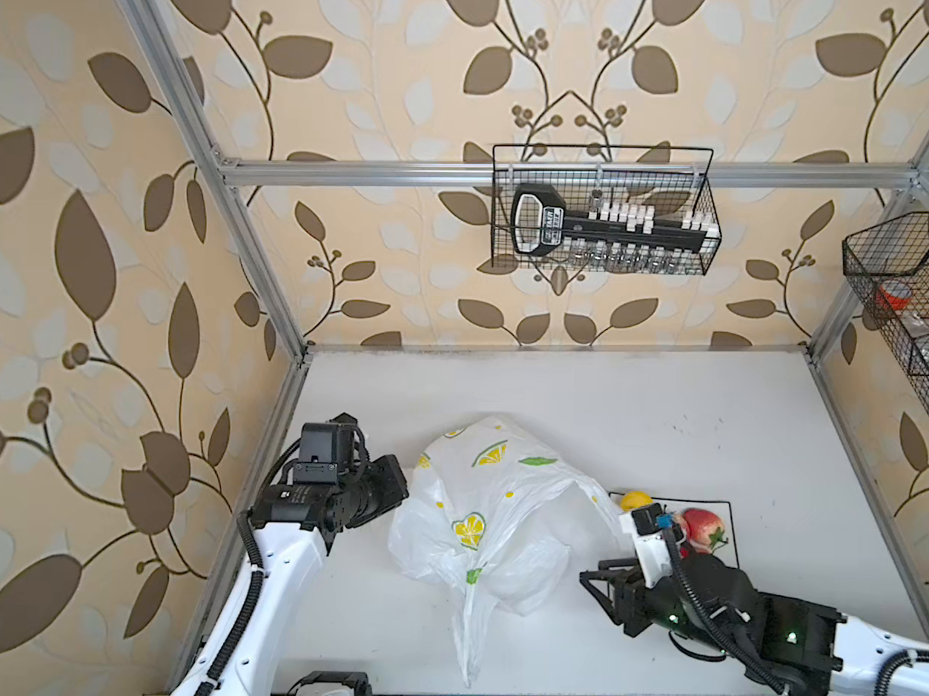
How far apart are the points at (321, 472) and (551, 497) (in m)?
0.32
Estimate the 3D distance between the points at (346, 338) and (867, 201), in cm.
108.6
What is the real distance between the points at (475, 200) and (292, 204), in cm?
34.0
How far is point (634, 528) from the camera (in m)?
0.65
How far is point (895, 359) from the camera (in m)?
0.79
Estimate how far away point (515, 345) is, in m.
1.27
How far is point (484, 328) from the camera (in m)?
1.22
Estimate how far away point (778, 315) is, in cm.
119.4
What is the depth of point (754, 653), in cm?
54.3
